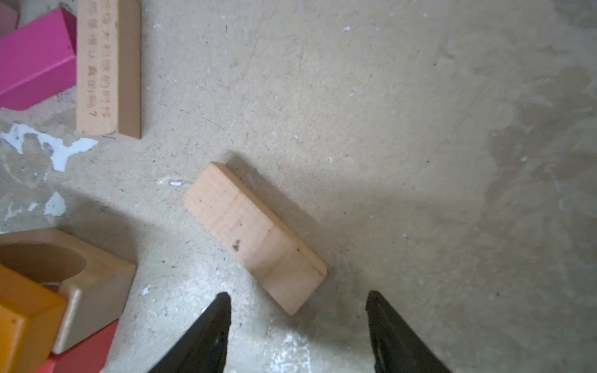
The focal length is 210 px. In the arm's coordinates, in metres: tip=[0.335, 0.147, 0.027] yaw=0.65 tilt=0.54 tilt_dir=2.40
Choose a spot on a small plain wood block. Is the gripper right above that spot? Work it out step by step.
Small plain wood block: pixel (252, 232)
Where the gripper would land: (296, 303)
Error right in the image ≈ -0.020 m
Error up in the image ≈ 0.030 m
Image right, in the arm's axes = (cos(yaw), sin(yaw)) = (cos(0.65), sin(0.65)) = (0.796, 0.605)
Image up, in the arm's axes = (-sin(yaw), cos(yaw)) = (-0.605, 0.796)
Move = error right × image right + error up × image up = -0.020 × (0.796, 0.605) + 0.030 × (-0.605, 0.796) = (-0.034, 0.012) m
New position = tip + move = (0.335, 0.147) + (-0.034, 0.012) = (0.301, 0.159) m
Distance to move = √((-0.034)² + 0.012²) = 0.036 m
Lined up (within 0.02 m)? 0.036 ≥ 0.02, so no
